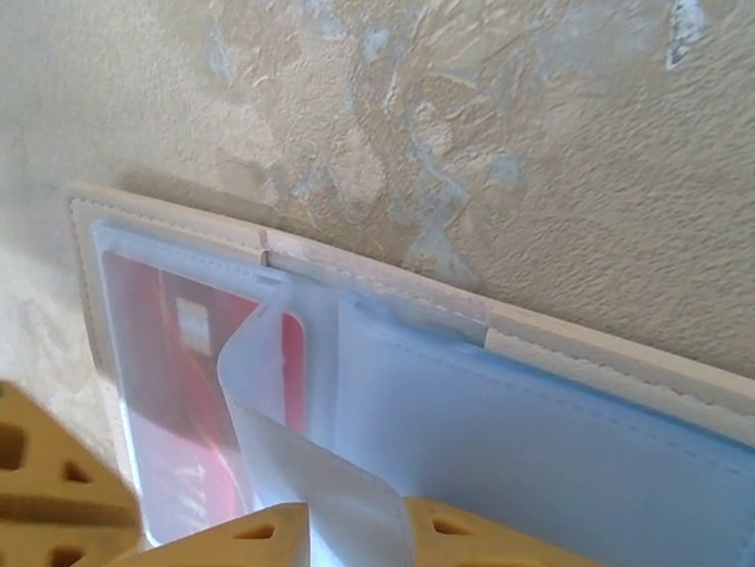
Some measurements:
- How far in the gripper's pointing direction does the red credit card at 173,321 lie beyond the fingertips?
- 36 mm in the pointing direction.
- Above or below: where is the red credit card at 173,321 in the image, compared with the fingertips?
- The red credit card at 173,321 appears above the fingertips in the image.
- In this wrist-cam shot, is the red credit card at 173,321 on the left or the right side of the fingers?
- left
